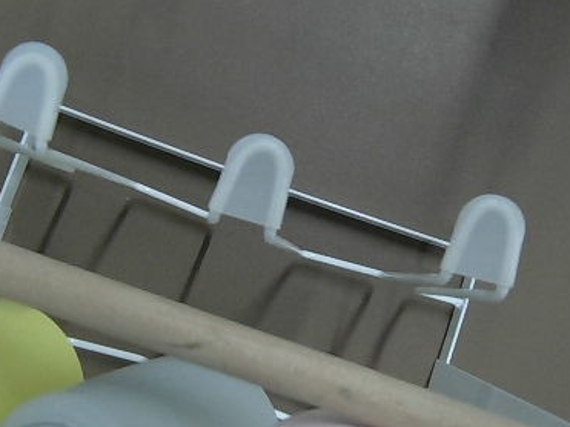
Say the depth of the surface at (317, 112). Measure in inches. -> Around 14.3 inches.
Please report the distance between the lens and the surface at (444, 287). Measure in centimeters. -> Maybe 35.2 centimeters.
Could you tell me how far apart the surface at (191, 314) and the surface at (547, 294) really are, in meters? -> About 0.238 meters, straight-line.
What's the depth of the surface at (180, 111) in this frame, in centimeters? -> I'd estimate 36.1 centimeters.
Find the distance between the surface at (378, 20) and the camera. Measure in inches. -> I'd estimate 14.5 inches.
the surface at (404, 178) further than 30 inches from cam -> no
